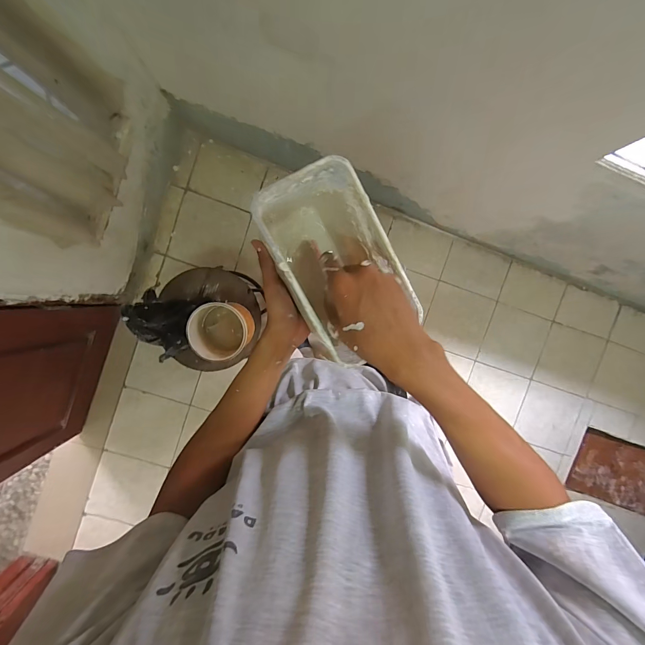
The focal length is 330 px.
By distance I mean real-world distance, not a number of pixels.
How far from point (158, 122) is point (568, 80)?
1324 millimetres

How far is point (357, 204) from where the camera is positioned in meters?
0.346

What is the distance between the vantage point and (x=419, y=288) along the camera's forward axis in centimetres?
157.0

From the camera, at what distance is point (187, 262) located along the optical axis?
1.502 metres

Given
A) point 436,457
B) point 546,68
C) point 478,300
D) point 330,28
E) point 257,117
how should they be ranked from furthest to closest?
point 478,300 > point 257,117 > point 330,28 > point 546,68 > point 436,457

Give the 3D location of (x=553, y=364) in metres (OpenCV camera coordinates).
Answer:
(1.132, 0.208, 1.622)

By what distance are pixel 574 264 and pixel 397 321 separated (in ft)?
4.710

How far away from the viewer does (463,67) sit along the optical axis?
100.0 cm

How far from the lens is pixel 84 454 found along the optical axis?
4.745 feet

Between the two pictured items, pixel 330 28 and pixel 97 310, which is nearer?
pixel 330 28

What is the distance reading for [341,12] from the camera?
1.054 meters

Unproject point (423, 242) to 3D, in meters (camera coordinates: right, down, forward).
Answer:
(0.470, -0.373, 1.534)

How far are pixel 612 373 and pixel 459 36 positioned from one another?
1.652 meters

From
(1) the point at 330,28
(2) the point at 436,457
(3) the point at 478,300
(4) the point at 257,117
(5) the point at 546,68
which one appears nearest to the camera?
(2) the point at 436,457

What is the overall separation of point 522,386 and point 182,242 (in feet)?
5.747

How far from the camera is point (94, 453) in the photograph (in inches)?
57.50

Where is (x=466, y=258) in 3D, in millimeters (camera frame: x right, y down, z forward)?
(672, -299, 1549)

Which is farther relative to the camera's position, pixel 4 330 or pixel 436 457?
pixel 4 330

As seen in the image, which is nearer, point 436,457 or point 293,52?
point 436,457

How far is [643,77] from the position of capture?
0.713m

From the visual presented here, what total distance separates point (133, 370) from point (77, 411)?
249mm

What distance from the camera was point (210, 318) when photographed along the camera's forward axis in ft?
3.316

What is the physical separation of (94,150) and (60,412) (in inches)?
36.17
